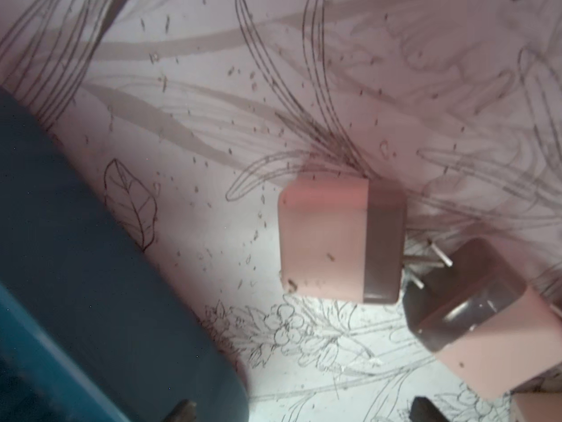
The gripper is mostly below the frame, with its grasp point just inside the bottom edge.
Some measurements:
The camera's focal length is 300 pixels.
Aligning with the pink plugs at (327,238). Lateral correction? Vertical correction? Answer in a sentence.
Move the gripper 7 mm right and 43 mm up.

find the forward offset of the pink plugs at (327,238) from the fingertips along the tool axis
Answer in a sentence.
That'd be 34 mm.

